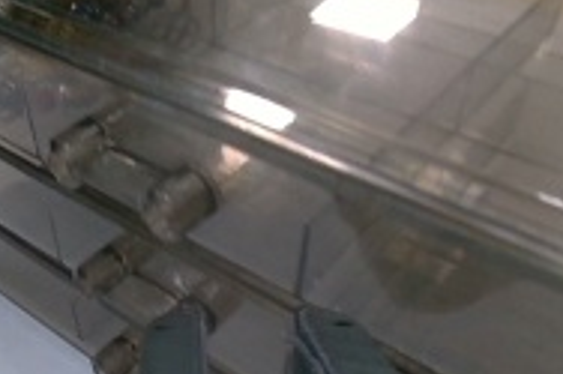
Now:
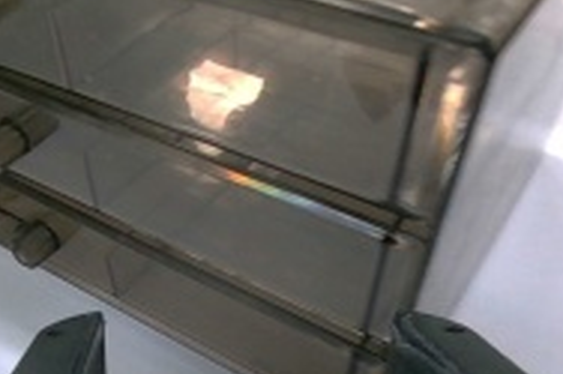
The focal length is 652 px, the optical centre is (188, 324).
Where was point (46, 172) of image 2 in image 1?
[223, 349]
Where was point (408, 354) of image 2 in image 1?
on the gripper
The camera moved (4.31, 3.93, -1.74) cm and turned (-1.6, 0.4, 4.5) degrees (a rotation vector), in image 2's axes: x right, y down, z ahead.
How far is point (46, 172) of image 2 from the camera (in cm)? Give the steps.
In image 1: (223, 349)
Lens distortion: small
Corrected for the turn = (223, 349) rotated by (1.6, -0.4, -4.5) degrees = (220, 328)
Shift in x = 220 - 46 = 174 px
Pixels from centre = 220 - 188 = 32 px
Depth = (focal length * move right - pixels from centre * move ahead) / shift = (652 * 4.31 - 32 * (-1.74)) / 174 = (2810.12 - (-55.68)) / 174 = 2865.8 / 174 = 16.5 cm
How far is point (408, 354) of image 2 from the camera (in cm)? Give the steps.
In image 1: it moves with the camera, so can't triangulate
Depth by eye ~ 9.3 cm
